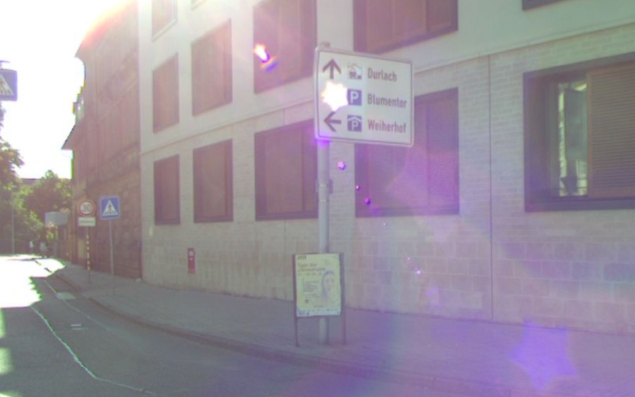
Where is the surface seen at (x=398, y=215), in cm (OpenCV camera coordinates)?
(151, 31, 1487)

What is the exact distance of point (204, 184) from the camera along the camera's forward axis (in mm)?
23648

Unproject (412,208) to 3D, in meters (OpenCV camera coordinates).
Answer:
(1.74, 0.18, 14.66)

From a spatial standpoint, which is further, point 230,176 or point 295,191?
point 230,176

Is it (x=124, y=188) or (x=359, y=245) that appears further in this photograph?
(x=124, y=188)

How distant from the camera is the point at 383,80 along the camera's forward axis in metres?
11.7

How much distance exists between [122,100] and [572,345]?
86.5ft

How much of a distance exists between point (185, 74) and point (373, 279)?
38.0ft

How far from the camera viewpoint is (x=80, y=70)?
46.3 meters

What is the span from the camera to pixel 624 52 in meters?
10.8

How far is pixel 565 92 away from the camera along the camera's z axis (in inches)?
531

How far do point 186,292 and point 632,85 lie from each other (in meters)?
16.3

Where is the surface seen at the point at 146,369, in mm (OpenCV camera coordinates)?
(-2212, 2181, 10776)

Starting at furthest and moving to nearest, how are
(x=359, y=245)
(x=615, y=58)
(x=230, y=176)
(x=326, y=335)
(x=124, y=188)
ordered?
1. (x=124, y=188)
2. (x=230, y=176)
3. (x=359, y=245)
4. (x=326, y=335)
5. (x=615, y=58)

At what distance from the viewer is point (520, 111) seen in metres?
12.3

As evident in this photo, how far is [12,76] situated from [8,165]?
117 ft

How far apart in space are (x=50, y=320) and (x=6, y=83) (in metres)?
7.46

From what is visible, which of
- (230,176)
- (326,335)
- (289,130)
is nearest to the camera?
(326,335)

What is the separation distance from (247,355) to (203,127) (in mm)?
12423

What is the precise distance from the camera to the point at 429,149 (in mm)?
14299

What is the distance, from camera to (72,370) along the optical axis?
35.6ft

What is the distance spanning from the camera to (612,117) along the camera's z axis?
1118 cm

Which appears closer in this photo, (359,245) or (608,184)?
(608,184)
